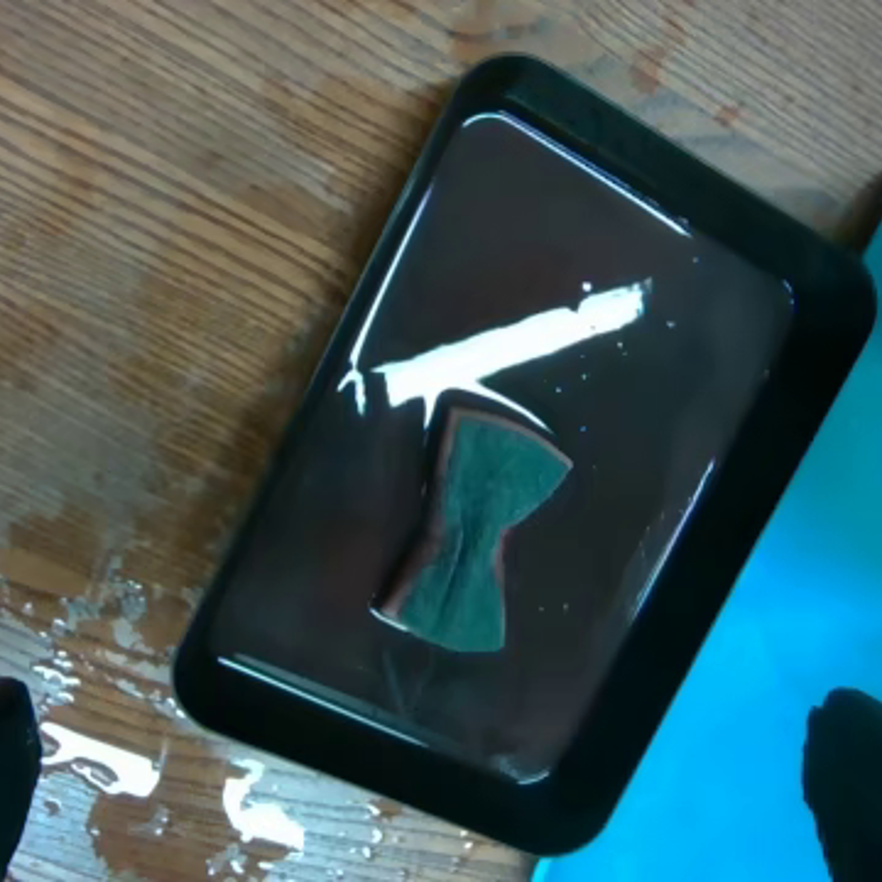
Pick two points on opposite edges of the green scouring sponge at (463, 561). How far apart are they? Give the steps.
Actual span ≈ 9.5 cm
Endpoints: (432, 643), (515, 425)
Span in the image = √((515 − 432)² + (643 − 425)²) = 233 px
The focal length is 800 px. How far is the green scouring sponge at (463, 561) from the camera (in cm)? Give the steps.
Distance = focal length × actual span ÷ span in the image = 800 × 9.5 ÷ 233 = 32.6 cm
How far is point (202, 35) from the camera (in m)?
0.298
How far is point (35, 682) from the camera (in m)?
0.321
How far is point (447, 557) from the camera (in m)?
0.317
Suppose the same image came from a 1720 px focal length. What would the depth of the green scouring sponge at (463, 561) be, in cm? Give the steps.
Distance = focal length × actual span ÷ span in the image = 1720 × 9.5 ÷ 233 = 70.1 cm
